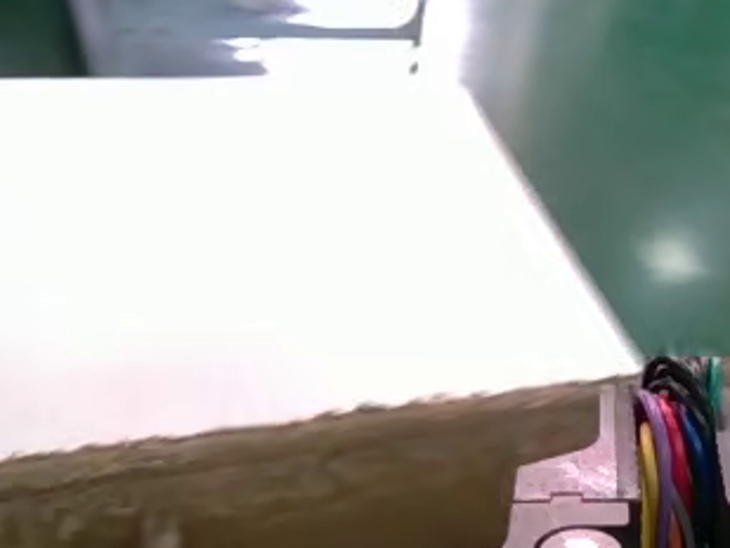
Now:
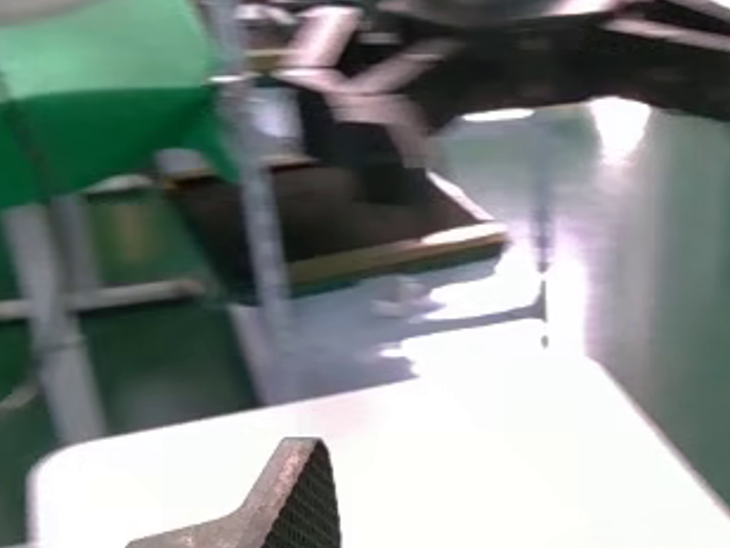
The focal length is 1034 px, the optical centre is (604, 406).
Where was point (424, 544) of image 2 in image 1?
[260, 249]
